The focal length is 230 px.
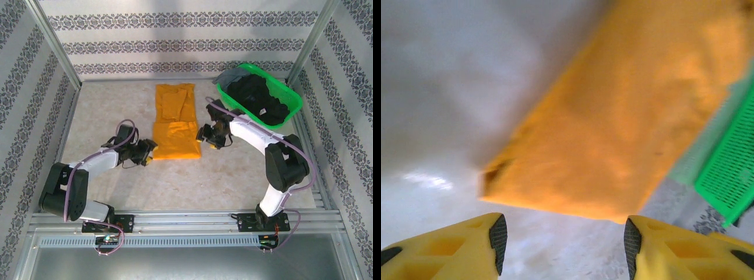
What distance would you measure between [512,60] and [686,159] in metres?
0.36

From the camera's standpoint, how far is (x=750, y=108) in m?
0.40

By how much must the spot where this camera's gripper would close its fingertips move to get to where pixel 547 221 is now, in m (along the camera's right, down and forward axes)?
(-0.014, 0.029, 0.090)

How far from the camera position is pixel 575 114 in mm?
125

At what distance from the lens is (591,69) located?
117mm

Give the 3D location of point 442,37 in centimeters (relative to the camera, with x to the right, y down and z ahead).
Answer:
(-4.1, -3.5, 7.6)

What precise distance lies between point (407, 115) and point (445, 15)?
37 mm

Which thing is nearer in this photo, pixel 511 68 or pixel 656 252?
pixel 656 252

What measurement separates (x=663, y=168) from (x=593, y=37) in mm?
186

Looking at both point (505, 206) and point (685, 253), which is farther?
point (505, 206)

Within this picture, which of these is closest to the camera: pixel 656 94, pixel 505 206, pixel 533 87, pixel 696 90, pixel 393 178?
pixel 393 178

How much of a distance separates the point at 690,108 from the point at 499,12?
197mm

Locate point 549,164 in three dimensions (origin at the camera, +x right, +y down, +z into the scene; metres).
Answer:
(-0.008, 0.013, 0.127)

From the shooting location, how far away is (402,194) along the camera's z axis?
0.10 m

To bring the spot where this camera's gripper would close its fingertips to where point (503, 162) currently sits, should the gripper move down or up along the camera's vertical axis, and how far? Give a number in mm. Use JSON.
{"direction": "up", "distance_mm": 24}

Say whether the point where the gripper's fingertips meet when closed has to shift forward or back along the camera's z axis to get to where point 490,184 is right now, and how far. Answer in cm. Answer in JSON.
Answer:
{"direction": "forward", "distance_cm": 2.1}

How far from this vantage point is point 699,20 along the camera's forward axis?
15.5cm

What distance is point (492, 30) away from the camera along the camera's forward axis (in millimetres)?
85

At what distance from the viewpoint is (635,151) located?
18.3 centimetres

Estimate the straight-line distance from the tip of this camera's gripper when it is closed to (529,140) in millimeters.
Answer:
45

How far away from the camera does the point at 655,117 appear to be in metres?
0.18

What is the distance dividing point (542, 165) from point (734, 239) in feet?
0.67

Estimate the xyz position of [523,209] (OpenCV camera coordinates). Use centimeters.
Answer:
(-2.7, 4.5, 15.5)

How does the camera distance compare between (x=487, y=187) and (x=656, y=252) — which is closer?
(x=656, y=252)

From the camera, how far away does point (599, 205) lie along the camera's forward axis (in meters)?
0.19

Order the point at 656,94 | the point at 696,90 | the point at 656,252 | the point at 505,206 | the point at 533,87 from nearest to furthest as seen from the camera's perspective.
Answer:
the point at 656,252 < the point at 533,87 < the point at 505,206 < the point at 656,94 < the point at 696,90

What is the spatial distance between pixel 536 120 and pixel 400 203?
0.07 m
